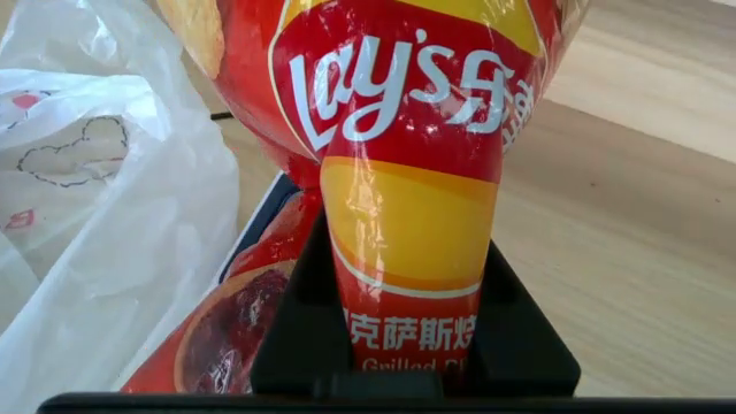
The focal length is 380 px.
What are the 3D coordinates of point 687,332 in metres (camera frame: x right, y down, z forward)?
(0.232, 0.092, 0.269)

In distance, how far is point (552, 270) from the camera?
29.5 cm

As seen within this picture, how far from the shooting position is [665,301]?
28.4 cm

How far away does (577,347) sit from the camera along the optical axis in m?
0.258

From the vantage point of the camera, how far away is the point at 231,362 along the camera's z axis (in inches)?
3.52

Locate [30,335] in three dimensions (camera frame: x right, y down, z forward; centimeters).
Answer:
(-12.6, 4.9, 14.0)

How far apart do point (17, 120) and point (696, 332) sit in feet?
1.679

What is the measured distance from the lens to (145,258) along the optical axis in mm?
173

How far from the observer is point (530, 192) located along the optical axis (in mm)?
342

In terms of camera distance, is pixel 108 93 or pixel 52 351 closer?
pixel 52 351

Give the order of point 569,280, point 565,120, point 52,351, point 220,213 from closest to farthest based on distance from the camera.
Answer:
point 52,351 → point 220,213 → point 569,280 → point 565,120

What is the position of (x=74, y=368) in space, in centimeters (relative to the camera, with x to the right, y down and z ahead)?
(-11.5, 6.4, 14.7)

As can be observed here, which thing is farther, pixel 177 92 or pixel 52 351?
pixel 177 92

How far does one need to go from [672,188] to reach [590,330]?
0.195 m

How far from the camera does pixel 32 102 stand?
0.269 meters

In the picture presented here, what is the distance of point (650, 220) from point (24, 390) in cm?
43.1

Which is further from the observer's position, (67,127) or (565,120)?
(565,120)

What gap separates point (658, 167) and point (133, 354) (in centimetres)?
45.9

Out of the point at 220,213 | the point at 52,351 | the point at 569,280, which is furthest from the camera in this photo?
the point at 569,280

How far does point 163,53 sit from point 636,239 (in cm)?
39.3

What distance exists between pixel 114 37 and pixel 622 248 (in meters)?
0.451

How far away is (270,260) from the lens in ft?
0.366

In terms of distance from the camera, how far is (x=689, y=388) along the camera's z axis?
0.803 feet
